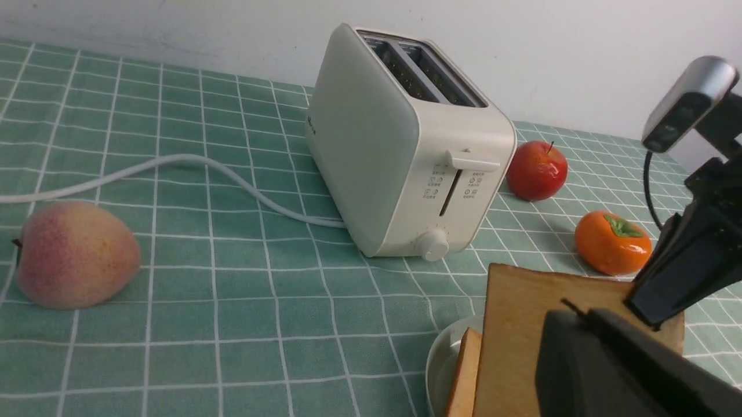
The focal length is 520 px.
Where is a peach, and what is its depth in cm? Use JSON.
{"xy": [81, 256], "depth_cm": 34.4}
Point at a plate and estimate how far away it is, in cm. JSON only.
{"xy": [447, 343], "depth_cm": 45.9}
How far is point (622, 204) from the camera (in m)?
0.848
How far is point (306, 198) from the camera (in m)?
0.574
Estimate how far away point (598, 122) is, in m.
1.039
